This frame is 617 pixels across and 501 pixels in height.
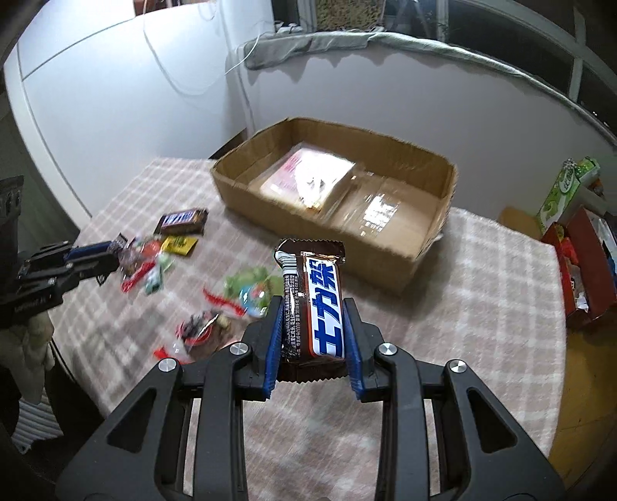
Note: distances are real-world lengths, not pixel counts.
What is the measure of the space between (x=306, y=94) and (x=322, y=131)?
416 mm

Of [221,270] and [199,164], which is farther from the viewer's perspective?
[199,164]

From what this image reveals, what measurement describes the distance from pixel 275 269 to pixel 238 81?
73.8cm

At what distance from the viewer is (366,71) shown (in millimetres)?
501

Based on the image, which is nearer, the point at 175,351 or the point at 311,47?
the point at 175,351

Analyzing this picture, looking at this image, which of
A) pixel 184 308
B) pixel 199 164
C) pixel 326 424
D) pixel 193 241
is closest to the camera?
pixel 326 424

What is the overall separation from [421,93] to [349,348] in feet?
2.14

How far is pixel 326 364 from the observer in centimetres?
9.7

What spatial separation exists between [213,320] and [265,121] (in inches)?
29.94

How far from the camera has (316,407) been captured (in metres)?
0.15

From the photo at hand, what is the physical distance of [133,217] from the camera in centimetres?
32.9

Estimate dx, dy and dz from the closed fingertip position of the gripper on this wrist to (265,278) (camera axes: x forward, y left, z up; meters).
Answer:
(0.103, 0.044, 0.003)

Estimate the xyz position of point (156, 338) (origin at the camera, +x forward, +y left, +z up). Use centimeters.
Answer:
(19.5, 15.8, -9.8)

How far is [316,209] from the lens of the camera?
0.770 ft

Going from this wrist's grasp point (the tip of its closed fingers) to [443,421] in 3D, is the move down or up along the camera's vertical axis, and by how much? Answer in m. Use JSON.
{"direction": "down", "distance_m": 0.021}

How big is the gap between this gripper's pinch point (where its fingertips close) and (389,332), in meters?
0.10

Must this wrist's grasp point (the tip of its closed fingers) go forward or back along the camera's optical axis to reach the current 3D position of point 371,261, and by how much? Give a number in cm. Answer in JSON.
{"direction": "forward", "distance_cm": 5.5}

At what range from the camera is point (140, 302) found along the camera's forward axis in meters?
0.22

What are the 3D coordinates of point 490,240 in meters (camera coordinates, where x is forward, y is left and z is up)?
(0.229, -0.221, 0.004)

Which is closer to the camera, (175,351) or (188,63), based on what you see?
(175,351)

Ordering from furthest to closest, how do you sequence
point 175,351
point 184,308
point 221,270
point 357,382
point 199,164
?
1. point 199,164
2. point 221,270
3. point 184,308
4. point 175,351
5. point 357,382

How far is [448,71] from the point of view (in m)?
0.40

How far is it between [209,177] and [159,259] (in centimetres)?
17.6

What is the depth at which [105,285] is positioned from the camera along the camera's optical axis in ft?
0.79

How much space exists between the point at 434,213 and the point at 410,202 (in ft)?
0.11

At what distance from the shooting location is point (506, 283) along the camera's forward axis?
0.19 meters

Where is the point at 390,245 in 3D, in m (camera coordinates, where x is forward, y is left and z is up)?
(0.237, -0.084, -0.002)
